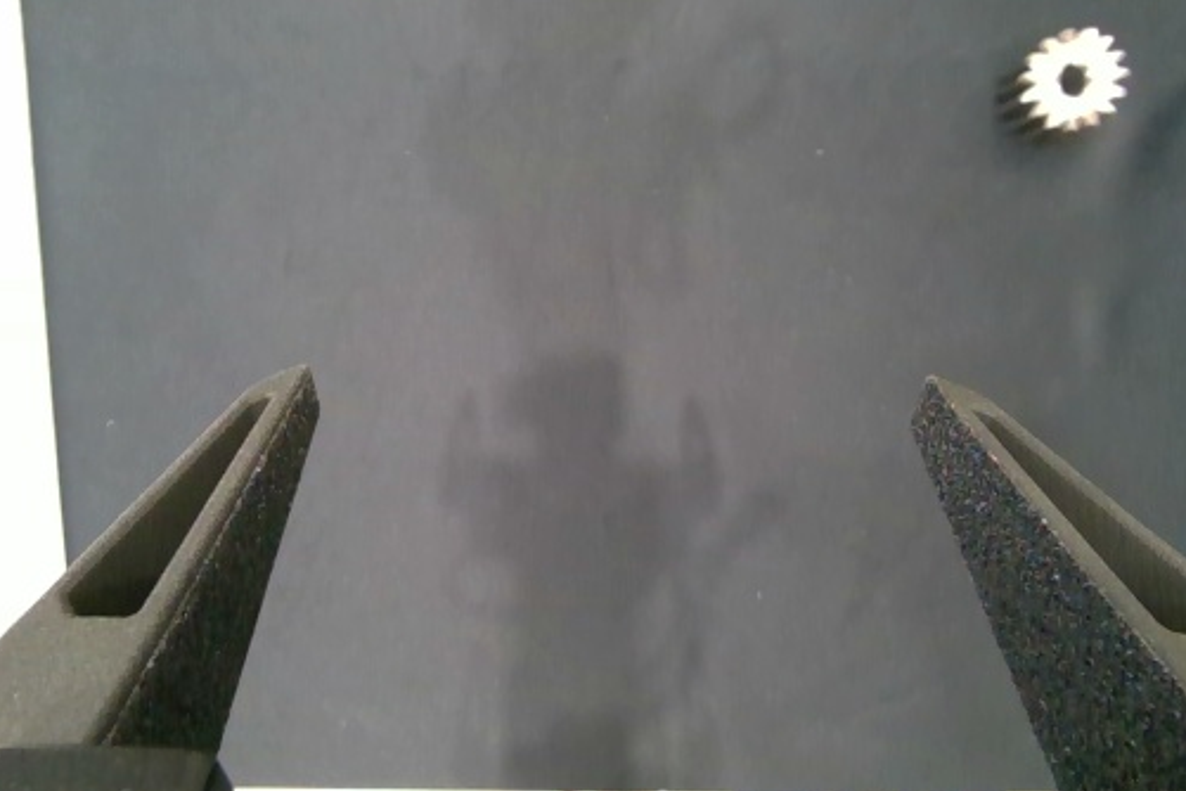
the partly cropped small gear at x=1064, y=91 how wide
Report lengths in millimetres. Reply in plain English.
To grasp the partly cropped small gear at x=1064, y=91, the gripper must open about 43 millimetres.

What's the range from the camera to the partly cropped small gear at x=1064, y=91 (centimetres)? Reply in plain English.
The partly cropped small gear at x=1064, y=91 is at a depth of 34.4 centimetres.

